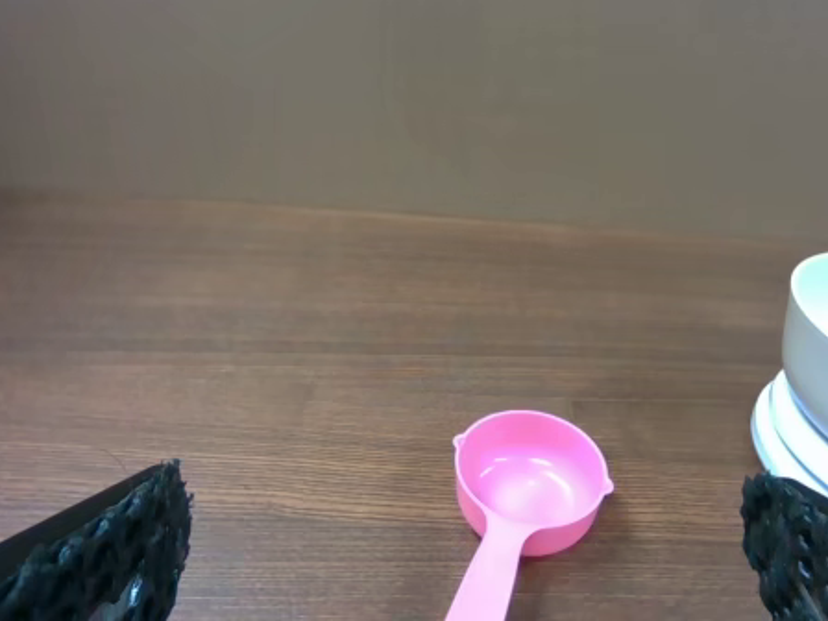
### Lateral offset direction of the pink plastic scoop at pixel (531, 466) relative to the TCP: left or right?
To bring the tool in line with the pink plastic scoop, nudge it right.

### What depth would a depth sensor at the camera report for the pink plastic scoop (cm)?
The distance between the camera and the pink plastic scoop comes out to 32.1cm.

